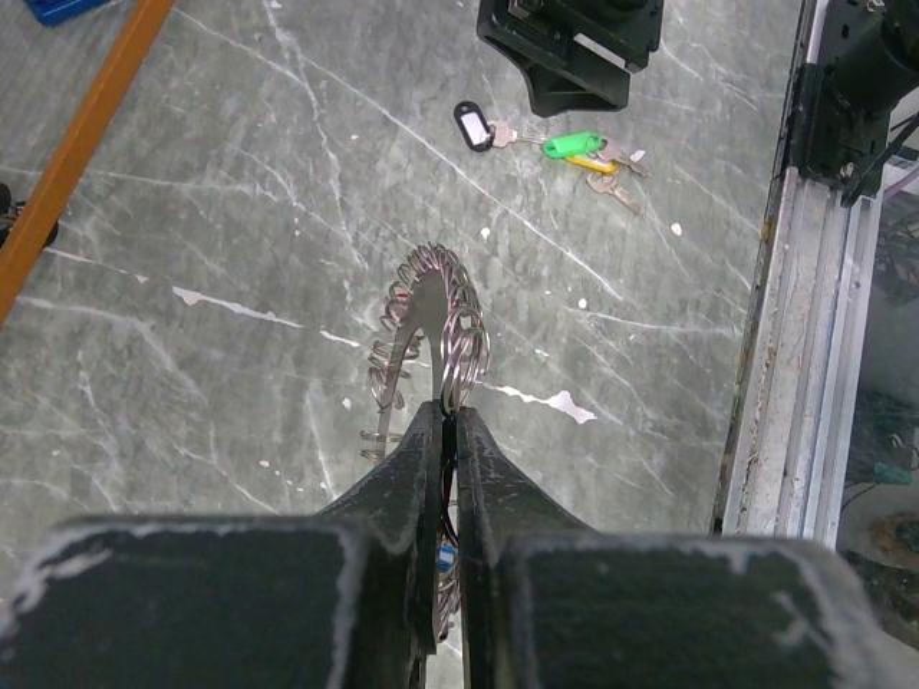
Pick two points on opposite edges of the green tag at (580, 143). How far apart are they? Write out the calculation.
True size ≈ 5.0 cm
Edges: (545, 150), (602, 139)
Size in pixels = √((602 - 545)² + (150 - 139)²) = 58 px
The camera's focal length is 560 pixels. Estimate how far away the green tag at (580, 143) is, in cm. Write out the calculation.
Depth = focal length · true size / size in pixels = 560 · 5.0 / 58 = 48.3 cm
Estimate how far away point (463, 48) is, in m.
0.480
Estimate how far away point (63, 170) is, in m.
0.402
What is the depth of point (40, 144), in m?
0.424
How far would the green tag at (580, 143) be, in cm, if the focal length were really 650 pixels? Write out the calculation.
Depth = focal length · true size / size in pixels = 650 · 5.0 / 58 = 56.0 cm
